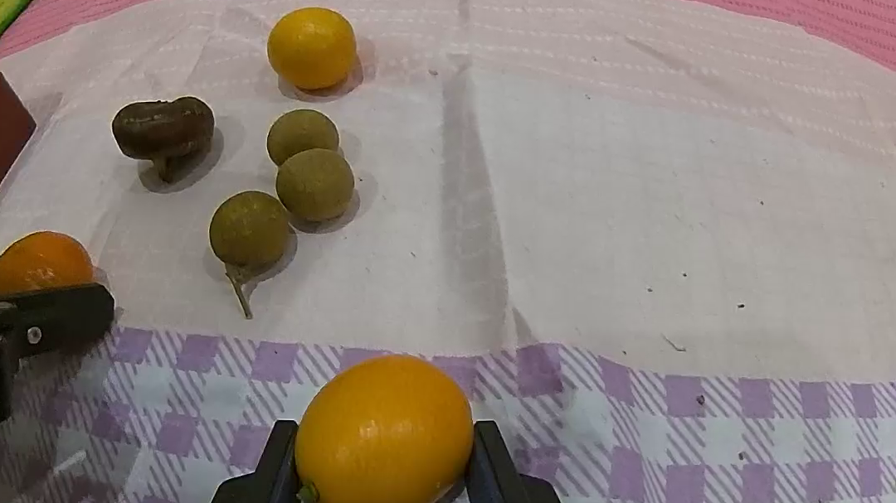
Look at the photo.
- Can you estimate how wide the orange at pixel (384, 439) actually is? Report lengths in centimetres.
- 3.9 cm
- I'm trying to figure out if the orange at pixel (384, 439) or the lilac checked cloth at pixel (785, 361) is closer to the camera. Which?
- the orange
